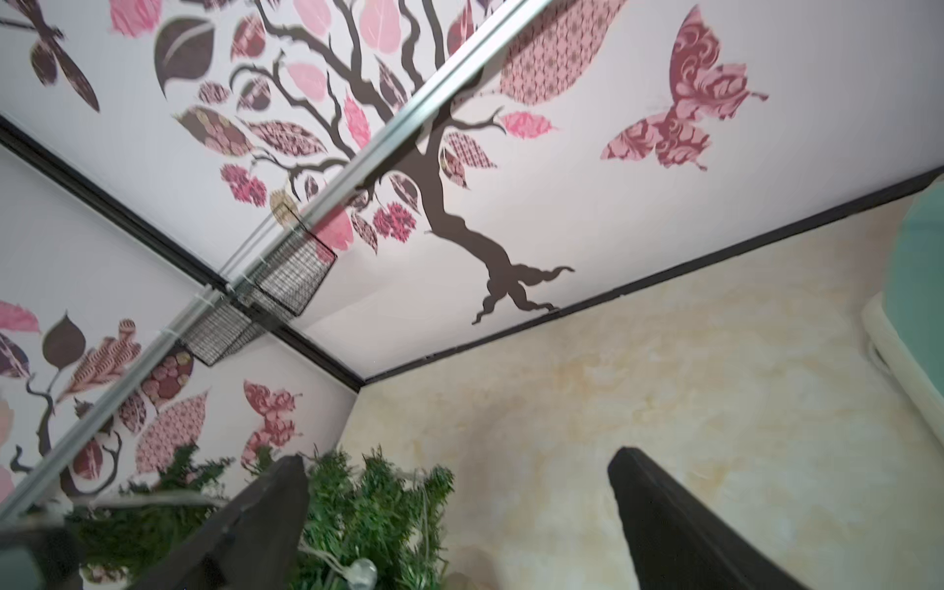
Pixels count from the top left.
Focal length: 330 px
Is the globe bulb @ (361, 570) found on the right side of the jaws from the camera's view? Write 1 for yes and 0 for no.
Answer: 0
tell me up or down in the wrist image to point at the globe bulb @ (361, 570)
Answer: down
is the tree @ (377, 505) more right than the gripper fingers
Write 1 for yes and 0 for no.
Answer: 0
How much does the wrist need to advance for the fingertips to be even with the globe bulb @ (361, 570)? (in millimeters) Leave out the unit.
Answer: 67
Along the approach axis, how far is the tree @ (377, 505) ahead of the jaws? (in millimeters) Leave out the unit.
Answer: 116
